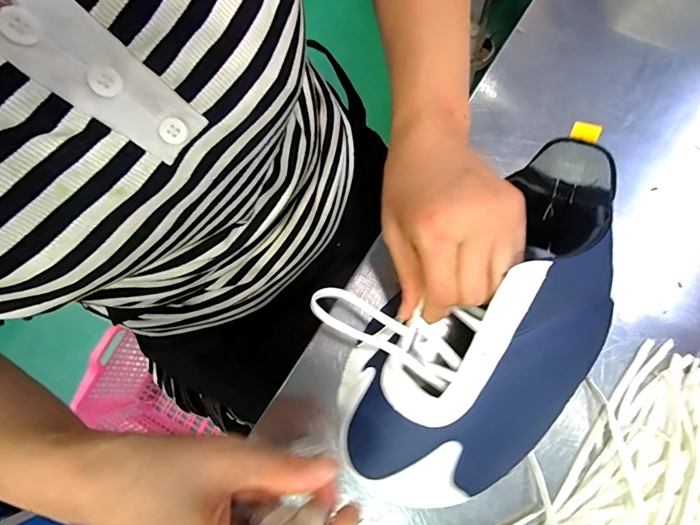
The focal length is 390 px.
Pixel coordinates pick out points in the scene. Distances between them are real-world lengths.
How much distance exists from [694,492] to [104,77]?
402mm

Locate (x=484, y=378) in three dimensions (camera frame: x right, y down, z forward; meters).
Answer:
(0.080, 0.069, 0.224)

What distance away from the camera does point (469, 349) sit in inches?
8.88

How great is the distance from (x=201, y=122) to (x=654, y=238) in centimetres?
34.2

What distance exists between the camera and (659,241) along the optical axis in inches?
11.92

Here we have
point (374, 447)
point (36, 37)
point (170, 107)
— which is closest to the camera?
point (36, 37)

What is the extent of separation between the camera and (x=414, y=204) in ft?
0.720

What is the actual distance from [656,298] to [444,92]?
231 millimetres

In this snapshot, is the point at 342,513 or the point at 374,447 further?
the point at 374,447

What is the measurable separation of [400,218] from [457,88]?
99 mm

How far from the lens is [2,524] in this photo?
688 mm

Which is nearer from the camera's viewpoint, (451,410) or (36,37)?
(36,37)

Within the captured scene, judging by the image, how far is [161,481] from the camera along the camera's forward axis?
0.589 ft

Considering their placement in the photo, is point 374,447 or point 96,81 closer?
point 96,81

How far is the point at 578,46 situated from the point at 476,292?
29.6 centimetres

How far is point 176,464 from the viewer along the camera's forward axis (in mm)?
184

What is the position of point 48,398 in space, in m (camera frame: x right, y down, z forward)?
(-0.183, 0.084, 0.251)

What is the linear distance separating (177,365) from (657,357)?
0.458 m

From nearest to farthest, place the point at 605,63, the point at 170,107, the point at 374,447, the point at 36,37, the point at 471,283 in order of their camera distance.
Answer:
1. the point at 36,37
2. the point at 170,107
3. the point at 471,283
4. the point at 374,447
5. the point at 605,63

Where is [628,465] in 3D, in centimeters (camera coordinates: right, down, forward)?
(19.3, 14.1, 25.3)

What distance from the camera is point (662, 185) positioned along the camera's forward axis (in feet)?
1.026

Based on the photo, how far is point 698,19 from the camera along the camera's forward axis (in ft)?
1.167

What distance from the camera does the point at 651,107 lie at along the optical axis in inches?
13.05
